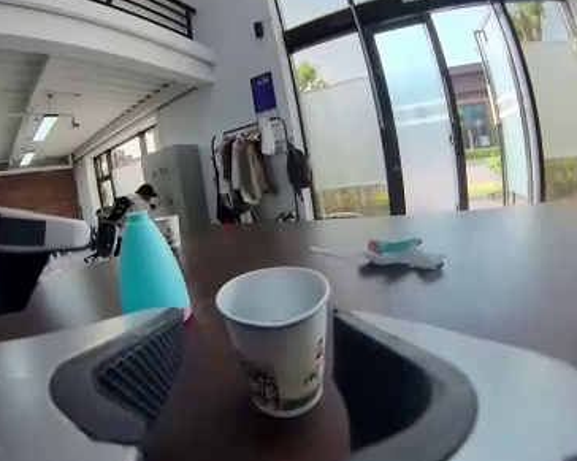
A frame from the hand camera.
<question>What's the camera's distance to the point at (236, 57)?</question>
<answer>roughly 2.50 m</answer>
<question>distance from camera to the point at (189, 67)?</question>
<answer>roughly 2.36 m</answer>
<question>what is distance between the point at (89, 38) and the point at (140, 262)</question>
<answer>roughly 2.53 m</answer>
